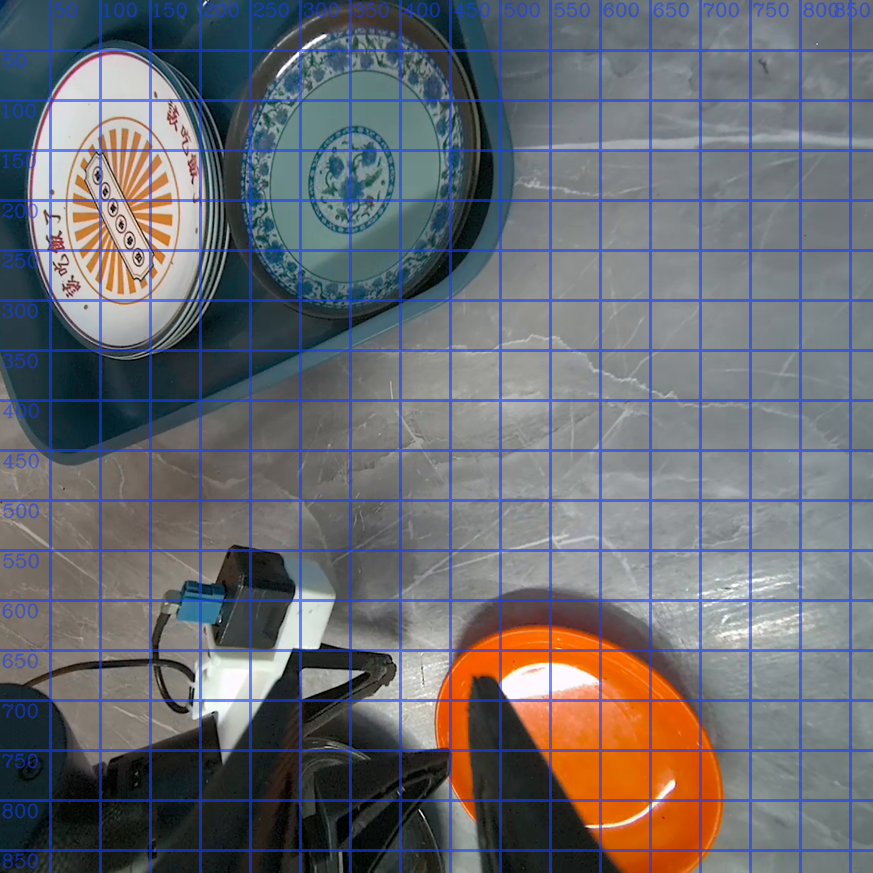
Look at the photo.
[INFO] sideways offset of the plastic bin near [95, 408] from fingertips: Left 8.4 inches
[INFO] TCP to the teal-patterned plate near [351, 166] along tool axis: 9.8 inches
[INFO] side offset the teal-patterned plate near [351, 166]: Left 0.6 inches
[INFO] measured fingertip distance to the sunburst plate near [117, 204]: 13.9 inches
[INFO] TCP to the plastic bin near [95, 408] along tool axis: 10.9 inches
